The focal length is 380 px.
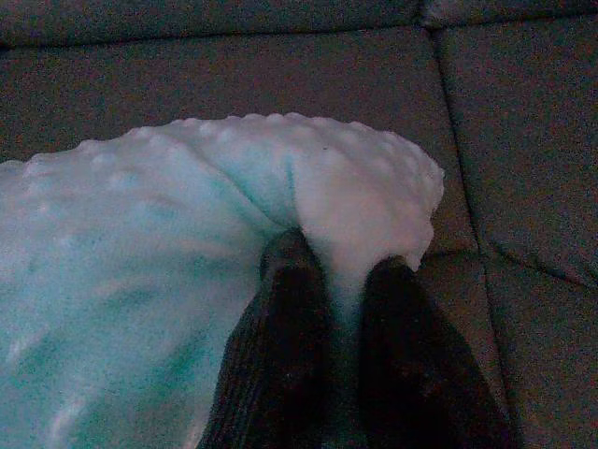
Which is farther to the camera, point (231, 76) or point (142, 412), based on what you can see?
point (231, 76)

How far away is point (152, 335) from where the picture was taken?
7.7 centimetres

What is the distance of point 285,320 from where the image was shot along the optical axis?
6.4cm

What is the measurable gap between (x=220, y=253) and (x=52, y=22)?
1.447 ft

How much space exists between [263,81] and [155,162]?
0.295 meters

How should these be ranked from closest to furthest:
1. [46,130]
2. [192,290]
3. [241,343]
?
[241,343] < [192,290] < [46,130]

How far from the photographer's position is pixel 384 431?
0.219ft

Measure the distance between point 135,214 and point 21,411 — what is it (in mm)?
45

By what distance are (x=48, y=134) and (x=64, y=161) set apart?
295mm

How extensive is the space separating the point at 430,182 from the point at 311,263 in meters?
0.081

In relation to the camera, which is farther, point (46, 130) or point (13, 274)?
point (46, 130)

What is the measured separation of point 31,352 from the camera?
7.3 cm

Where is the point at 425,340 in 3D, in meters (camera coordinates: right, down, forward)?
(0.021, 0.020, 0.064)

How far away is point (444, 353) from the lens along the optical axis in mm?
62

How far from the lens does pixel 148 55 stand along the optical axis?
399 mm

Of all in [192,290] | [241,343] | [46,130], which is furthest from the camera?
[46,130]

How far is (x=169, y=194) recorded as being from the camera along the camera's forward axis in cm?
10.1

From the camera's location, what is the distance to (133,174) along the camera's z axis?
106 mm

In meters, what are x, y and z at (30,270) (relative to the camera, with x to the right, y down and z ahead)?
(-0.058, 0.011, 0.080)

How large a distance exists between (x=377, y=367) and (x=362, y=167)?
2.06 inches

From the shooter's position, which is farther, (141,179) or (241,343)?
(141,179)

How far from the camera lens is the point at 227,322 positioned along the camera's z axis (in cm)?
8.5

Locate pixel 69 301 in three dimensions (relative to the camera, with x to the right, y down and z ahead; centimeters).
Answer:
(-4.8, 1.7, 7.8)
